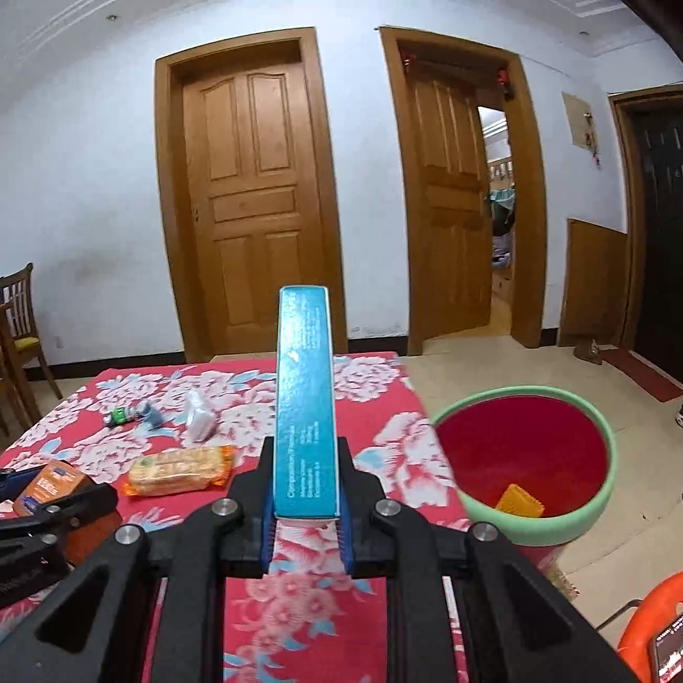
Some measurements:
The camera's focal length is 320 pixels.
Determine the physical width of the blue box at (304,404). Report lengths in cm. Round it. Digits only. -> 2
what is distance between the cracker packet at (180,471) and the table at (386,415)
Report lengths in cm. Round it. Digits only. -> 22
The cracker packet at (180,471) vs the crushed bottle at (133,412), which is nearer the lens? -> cracker packet
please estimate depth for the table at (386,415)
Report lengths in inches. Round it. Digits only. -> 13
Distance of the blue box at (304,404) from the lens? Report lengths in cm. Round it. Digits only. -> 10
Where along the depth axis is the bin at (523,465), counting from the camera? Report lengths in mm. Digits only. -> 386
